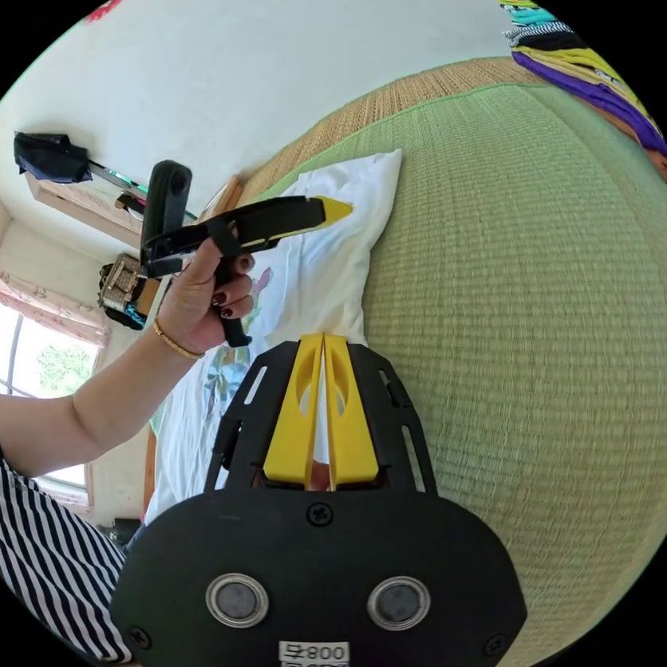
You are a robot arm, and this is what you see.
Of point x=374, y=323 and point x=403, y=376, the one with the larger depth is point x=374, y=323.
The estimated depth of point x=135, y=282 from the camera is 1.91 meters.
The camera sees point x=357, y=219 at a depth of 0.27 meters.
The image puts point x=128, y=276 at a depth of 1.84 meters.
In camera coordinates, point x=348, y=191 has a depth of 0.32 meters.
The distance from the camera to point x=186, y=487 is 0.33 meters.
